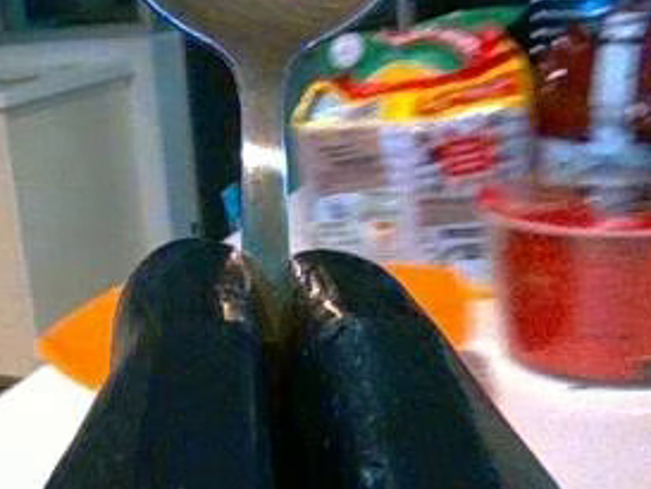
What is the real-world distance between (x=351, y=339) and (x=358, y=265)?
0.85 inches

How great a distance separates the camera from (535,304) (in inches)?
19.59

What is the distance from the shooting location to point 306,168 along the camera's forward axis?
61.2 cm

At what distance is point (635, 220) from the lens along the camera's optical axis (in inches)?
18.76

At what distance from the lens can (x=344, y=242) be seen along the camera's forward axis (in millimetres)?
618

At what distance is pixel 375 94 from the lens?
0.625m

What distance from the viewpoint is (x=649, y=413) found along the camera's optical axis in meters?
0.467

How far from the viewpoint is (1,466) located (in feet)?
1.432

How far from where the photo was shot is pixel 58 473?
67mm

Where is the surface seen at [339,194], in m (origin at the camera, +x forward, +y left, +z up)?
(0.610, -0.007, 0.032)

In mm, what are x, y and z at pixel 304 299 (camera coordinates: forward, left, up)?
(92, 2, -5)

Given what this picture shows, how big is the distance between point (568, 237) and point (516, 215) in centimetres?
3.5

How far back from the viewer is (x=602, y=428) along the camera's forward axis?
456 millimetres

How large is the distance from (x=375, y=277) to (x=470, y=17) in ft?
2.021

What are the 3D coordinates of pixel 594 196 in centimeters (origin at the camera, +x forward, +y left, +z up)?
(54.6, -14.2, 2.6)

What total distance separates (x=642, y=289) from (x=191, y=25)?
392 mm

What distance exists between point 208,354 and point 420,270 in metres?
0.425

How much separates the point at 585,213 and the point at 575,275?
0.114ft
